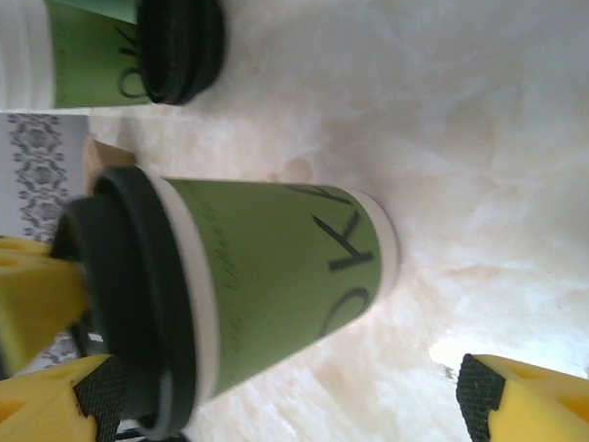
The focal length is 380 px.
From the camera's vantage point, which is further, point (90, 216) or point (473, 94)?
point (473, 94)

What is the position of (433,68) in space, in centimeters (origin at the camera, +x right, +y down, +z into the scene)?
(5.4, -5.9, 14.9)

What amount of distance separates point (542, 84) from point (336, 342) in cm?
15.2

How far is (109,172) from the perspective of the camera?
0.370 ft

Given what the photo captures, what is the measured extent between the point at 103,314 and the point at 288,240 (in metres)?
0.06

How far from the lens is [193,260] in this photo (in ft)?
0.33

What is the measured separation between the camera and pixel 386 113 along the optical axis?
168 mm

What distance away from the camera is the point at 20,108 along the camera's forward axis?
0.28 meters

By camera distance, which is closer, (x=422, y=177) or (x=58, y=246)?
(x=58, y=246)

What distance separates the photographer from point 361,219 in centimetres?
15.7

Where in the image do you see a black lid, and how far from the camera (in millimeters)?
(177, 48), 238 millimeters

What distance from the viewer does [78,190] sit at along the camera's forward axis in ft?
2.15

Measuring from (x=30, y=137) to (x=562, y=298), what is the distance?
724mm

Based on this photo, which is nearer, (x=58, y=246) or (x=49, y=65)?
(x=58, y=246)

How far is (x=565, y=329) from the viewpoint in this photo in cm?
12.3

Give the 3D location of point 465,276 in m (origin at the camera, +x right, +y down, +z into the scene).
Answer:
(0.066, 0.022, 0.148)

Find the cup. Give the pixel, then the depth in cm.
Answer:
(271, 274), 11.7 cm

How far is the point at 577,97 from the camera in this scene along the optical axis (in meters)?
0.12

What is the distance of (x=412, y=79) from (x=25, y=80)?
0.26 meters
